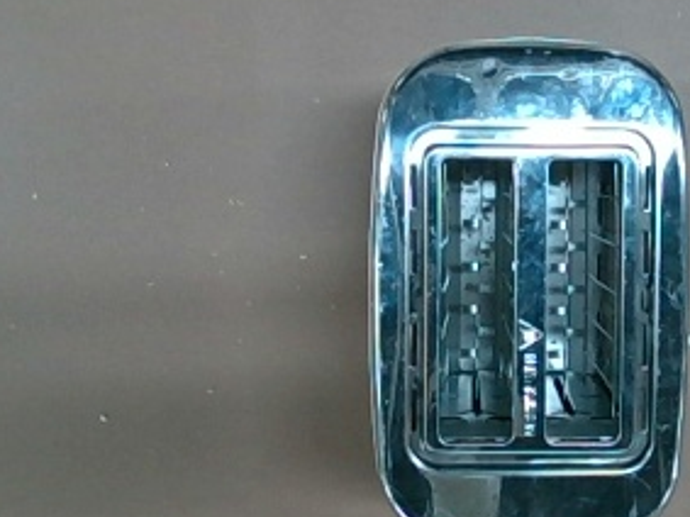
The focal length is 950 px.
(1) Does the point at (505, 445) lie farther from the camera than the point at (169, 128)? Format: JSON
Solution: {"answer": false}
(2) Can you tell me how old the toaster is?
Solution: I can't tell its age from a photo.
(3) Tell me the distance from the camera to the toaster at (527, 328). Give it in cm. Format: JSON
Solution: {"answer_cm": 45.2}
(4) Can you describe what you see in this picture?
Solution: A shiny metal two-slot toaster is seen from above on a plain brownish-grey surface with a few small crumbs or specks scattered on it.
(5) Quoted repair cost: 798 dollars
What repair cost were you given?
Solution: 798 dollars
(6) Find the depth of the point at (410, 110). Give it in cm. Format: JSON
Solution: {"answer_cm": 44.8}
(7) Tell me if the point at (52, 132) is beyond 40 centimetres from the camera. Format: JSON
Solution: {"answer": true}
